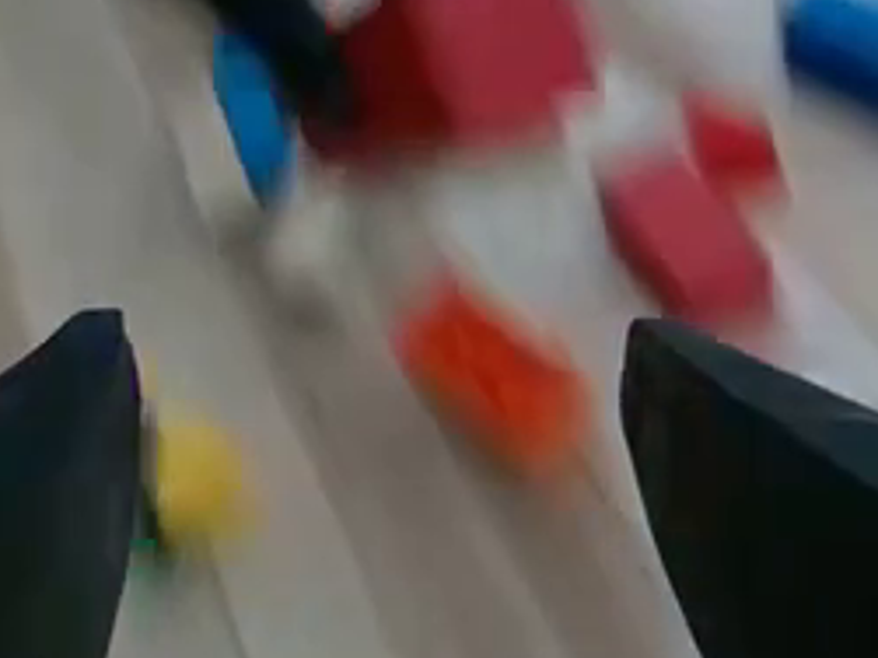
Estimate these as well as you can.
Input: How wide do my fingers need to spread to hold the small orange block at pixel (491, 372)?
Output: 0.037 metres
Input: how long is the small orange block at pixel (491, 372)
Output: 0.067 metres
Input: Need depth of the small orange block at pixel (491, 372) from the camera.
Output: 0.368 metres
